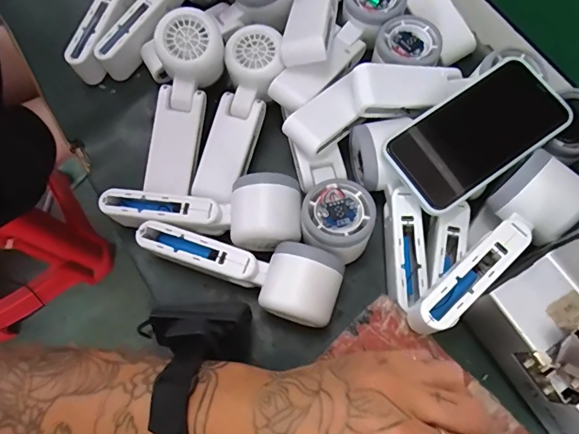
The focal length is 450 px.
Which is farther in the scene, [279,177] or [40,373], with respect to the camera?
[279,177]

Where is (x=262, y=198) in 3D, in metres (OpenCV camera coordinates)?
(-0.021, -0.015, 0.353)

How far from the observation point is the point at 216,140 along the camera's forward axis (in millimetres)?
407

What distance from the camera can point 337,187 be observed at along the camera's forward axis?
363 mm

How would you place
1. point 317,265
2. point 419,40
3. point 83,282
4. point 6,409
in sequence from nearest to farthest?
point 6,409 < point 317,265 < point 419,40 < point 83,282

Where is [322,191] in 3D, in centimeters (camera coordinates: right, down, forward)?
(2.7, -2.1, 36.4)

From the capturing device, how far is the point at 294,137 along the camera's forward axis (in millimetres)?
387

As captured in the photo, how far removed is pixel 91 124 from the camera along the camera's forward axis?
0.428 m

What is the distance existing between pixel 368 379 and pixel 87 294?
98.0 cm

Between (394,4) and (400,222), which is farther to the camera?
(394,4)

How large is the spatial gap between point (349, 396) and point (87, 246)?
930 millimetres

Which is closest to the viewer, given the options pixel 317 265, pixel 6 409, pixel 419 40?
pixel 6 409

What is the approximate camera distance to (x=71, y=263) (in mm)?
992

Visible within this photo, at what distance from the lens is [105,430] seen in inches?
10.82

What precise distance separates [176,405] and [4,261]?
1.058 m

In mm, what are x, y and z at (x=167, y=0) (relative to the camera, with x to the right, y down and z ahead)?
(-118, -209, 433)

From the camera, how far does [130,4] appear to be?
1.422 feet

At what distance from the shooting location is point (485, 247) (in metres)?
0.313

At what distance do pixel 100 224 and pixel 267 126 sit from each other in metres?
0.893

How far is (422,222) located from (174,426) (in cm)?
23.1

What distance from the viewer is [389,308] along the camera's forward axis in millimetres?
339

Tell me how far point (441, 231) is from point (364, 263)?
0.071 m

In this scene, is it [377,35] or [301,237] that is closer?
[301,237]
